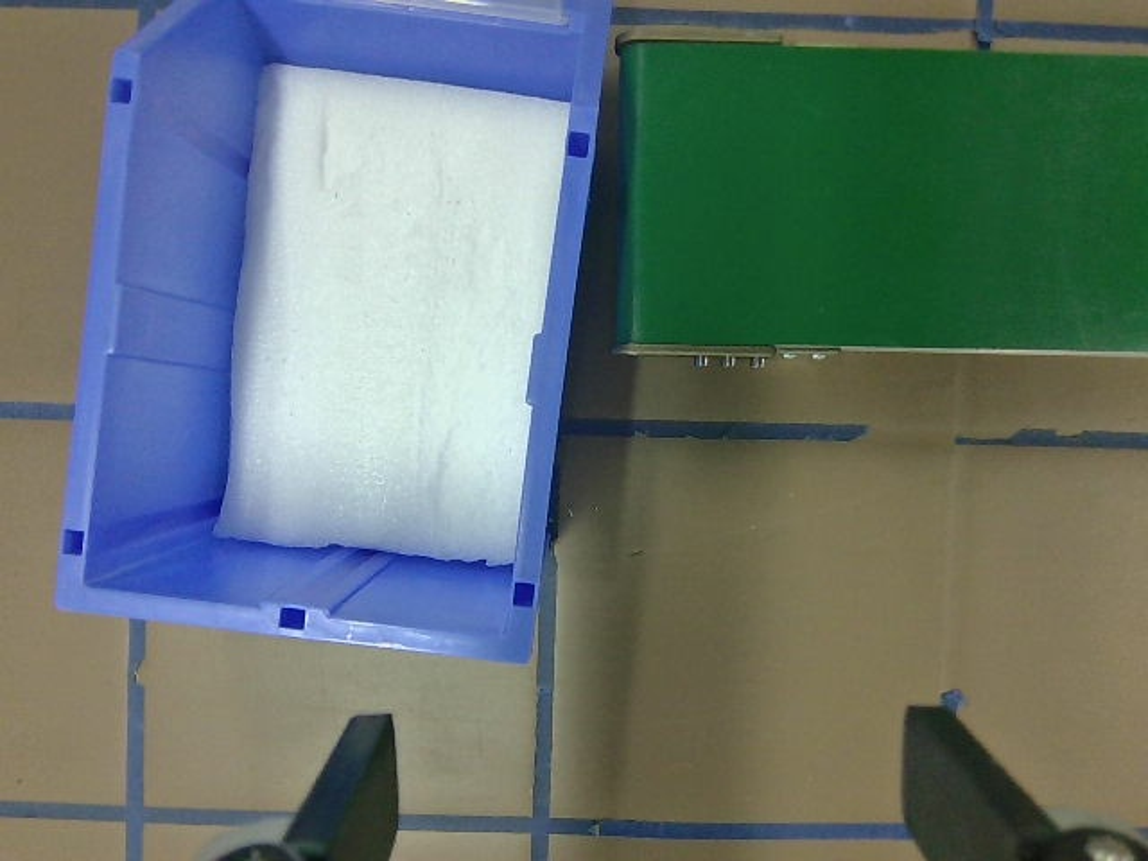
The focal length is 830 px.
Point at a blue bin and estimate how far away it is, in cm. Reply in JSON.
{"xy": [140, 555], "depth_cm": 38.7}
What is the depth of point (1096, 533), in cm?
49.0
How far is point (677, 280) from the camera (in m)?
0.41
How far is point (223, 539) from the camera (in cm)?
45.2
